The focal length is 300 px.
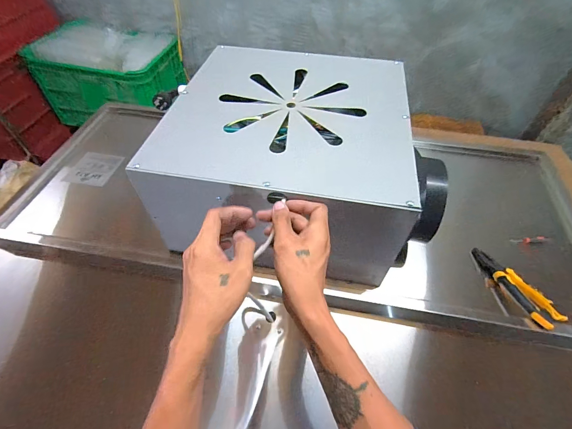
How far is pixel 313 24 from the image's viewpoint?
3.955 ft

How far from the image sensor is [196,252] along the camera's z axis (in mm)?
312

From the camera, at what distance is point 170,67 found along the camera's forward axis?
3.974 feet

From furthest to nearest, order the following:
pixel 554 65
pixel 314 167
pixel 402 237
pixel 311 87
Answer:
pixel 554 65 > pixel 311 87 > pixel 402 237 > pixel 314 167

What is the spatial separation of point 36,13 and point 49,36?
8.31 inches

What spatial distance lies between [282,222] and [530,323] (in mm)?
451

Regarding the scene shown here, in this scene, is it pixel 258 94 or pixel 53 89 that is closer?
pixel 258 94

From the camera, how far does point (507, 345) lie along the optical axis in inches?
22.66

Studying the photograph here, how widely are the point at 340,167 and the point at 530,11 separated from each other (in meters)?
1.141

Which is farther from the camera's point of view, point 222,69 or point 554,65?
point 554,65

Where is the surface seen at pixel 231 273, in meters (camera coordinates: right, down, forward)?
(-0.055, 0.060, 0.310)

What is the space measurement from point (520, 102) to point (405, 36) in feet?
1.846

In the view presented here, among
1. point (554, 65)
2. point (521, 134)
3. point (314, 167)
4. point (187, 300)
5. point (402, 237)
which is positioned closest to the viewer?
point (187, 300)

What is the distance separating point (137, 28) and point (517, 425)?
1.790 m

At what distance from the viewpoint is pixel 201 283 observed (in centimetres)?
30.1

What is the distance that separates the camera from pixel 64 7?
1272mm

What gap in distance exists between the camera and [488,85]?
1.299 metres

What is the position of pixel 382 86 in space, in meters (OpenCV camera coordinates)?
(0.175, -0.233, 0.553)

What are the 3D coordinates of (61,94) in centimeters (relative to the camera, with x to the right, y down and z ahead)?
(-88.5, -47.2, 119.8)

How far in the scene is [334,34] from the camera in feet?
3.973

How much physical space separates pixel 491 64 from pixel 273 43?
35.17 inches

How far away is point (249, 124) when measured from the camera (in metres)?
0.488

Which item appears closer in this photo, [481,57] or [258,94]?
[258,94]
